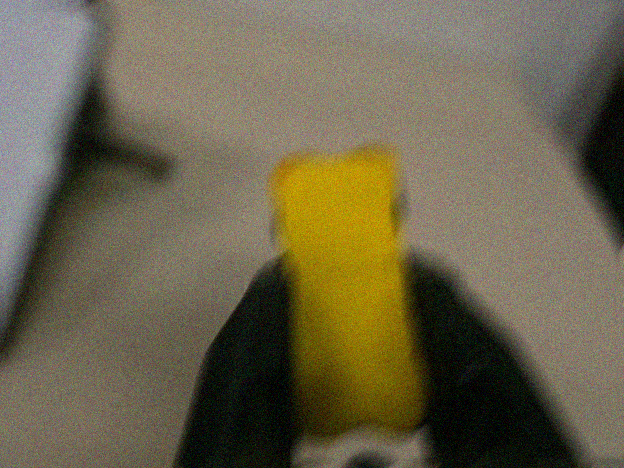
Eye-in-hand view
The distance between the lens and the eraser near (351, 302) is 8 centimetres.
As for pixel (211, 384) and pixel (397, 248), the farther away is pixel (397, 248).
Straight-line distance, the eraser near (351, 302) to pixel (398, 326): 1 centimetre.
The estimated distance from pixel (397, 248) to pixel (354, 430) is 4 centimetres.
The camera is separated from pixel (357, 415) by 7 centimetres.
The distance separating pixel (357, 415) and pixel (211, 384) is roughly 3 centimetres.
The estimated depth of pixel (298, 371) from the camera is 7 centimetres.
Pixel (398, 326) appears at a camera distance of 8 centimetres.
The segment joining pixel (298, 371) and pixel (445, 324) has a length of 3 centimetres.
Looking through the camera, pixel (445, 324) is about 7 centimetres away.
